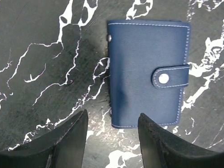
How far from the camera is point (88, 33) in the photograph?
0.572 ft

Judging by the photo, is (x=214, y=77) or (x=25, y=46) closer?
(x=25, y=46)

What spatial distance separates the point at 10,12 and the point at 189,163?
0.607 ft

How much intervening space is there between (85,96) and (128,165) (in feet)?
0.339

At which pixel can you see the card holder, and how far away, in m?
[146,73], 0.170 m

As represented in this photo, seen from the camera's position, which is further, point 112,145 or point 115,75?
point 112,145

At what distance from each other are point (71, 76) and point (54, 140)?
102 mm

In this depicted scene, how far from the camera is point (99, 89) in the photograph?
18.7 centimetres

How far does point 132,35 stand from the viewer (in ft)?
0.532

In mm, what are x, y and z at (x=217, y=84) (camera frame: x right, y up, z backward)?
(121, 0, -200)

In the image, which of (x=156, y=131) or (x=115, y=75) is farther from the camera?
(x=115, y=75)

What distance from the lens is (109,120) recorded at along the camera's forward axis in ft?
0.643

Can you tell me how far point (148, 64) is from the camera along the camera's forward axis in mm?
168

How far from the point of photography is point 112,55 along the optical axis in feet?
0.551

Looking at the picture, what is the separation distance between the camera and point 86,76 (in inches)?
7.20

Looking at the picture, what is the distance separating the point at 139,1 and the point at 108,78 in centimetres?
8.0

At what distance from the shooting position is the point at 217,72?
19.7 cm

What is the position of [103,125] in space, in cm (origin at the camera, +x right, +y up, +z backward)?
(-1.0, -4.6, -19.7)
